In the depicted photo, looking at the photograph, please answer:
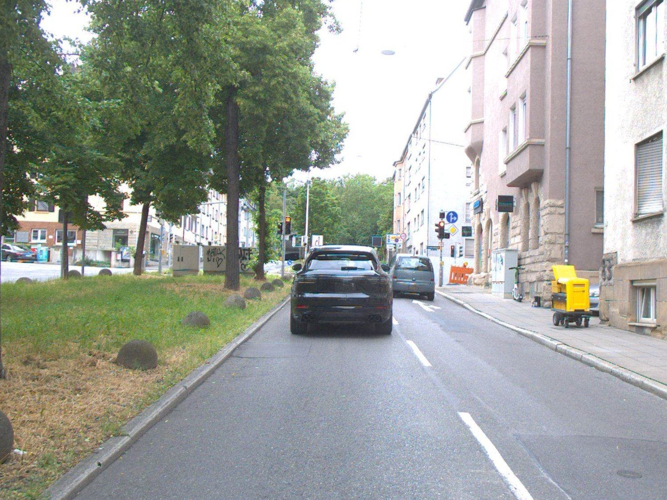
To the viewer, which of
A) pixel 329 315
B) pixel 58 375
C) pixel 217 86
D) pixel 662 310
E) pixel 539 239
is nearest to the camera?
pixel 58 375

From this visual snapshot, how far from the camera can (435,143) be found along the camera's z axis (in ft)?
186

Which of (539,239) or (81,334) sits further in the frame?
(539,239)

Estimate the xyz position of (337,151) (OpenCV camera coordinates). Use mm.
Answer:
(179, -3811, 29402)

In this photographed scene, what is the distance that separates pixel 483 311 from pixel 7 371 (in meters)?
16.3

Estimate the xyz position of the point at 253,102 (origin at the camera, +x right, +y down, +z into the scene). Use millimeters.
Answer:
(-2105, -3746, 19336)

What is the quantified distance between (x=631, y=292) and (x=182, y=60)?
11564mm

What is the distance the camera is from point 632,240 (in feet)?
53.7

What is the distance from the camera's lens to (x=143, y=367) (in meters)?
8.78

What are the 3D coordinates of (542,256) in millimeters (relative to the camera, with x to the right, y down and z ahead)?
(7019, 206, 23879)

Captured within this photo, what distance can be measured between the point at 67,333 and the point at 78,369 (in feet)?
7.40

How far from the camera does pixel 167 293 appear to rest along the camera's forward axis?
62.1ft

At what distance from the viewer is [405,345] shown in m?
12.1

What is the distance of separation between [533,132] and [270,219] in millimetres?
11405

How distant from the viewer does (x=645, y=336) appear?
47.7 ft

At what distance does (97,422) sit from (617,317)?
13961 millimetres

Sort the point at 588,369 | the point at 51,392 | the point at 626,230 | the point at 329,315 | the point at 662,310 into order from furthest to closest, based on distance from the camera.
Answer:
the point at 626,230 > the point at 662,310 > the point at 329,315 > the point at 588,369 > the point at 51,392

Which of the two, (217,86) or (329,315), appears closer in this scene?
(217,86)

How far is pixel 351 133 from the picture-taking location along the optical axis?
1175 inches

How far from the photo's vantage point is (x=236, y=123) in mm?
22170

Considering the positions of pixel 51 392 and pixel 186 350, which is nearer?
pixel 51 392

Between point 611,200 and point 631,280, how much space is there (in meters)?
2.36

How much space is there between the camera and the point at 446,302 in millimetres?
25627
